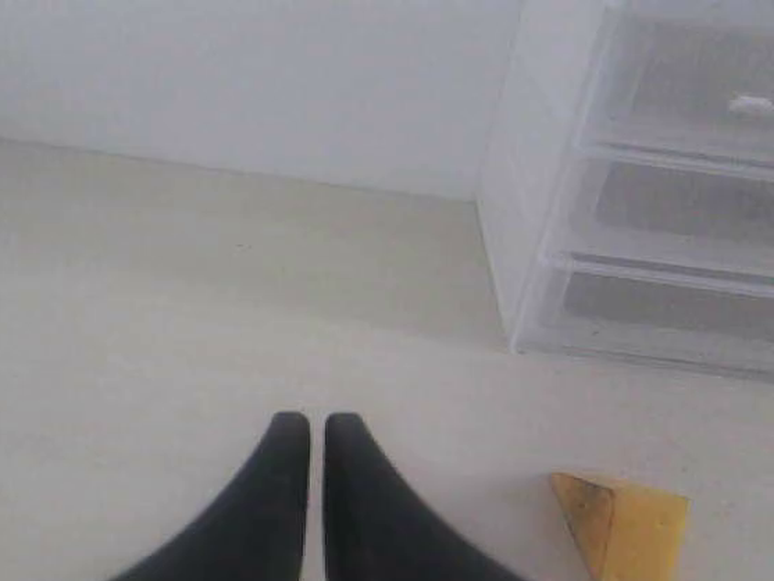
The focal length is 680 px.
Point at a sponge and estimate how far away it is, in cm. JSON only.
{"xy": [621, 534], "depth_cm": 30.9}
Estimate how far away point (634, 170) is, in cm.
40.8
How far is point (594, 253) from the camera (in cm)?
43.3
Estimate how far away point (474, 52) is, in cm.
59.9
